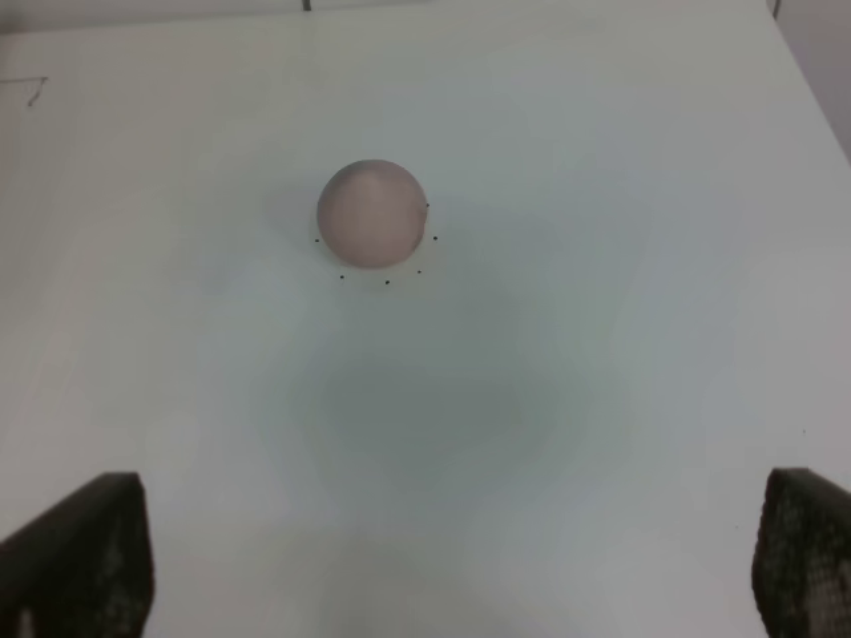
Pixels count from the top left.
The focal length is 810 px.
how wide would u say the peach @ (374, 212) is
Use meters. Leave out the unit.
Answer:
0.07
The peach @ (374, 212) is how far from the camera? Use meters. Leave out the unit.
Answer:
0.48
